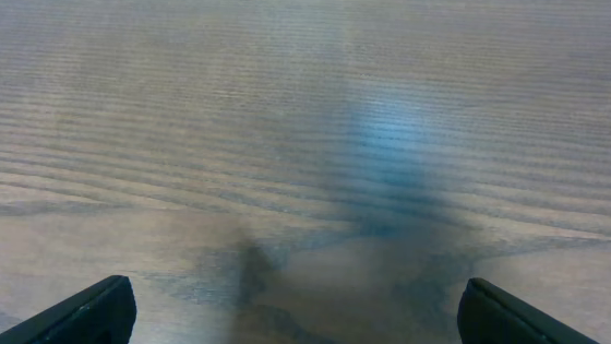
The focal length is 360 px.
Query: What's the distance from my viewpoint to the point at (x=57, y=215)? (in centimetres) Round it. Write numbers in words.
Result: Nineteen centimetres.
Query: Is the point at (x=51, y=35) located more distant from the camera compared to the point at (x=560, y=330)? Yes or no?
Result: Yes.
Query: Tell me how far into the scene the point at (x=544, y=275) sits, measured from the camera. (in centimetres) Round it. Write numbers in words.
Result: Seventeen centimetres.
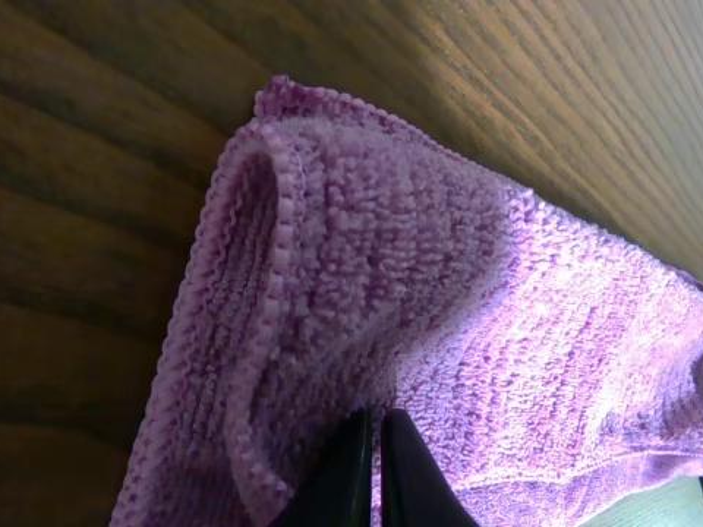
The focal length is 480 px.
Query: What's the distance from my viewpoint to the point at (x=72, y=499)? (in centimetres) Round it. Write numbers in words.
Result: Seven centimetres.
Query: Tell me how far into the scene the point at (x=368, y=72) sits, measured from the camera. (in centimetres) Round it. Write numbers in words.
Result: Nine centimetres.
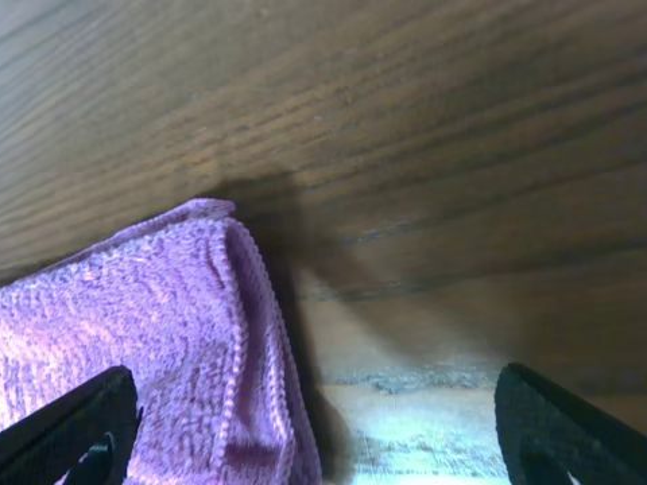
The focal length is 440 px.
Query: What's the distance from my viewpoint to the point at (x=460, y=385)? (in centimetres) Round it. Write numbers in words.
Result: Eleven centimetres.
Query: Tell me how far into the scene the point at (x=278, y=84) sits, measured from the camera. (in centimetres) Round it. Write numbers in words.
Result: Fourteen centimetres.
